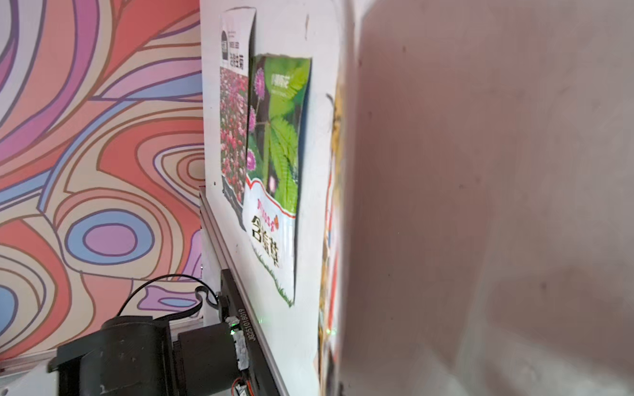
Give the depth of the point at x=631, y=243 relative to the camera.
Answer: 5.7 centimetres.
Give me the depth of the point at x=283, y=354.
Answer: 24.3 centimetres.
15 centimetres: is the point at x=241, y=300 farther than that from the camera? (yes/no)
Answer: Yes.
